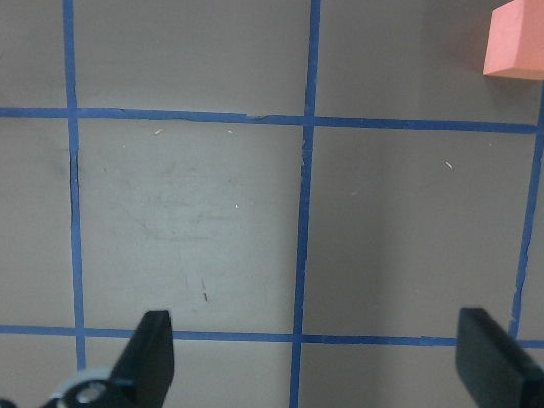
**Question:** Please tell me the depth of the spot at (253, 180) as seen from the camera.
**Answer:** It's 49.3 cm away.

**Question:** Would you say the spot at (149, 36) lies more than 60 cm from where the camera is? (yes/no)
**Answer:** No.

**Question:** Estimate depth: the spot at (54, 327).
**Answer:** About 52.4 cm from the camera.

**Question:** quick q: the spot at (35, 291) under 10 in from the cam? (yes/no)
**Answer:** No.

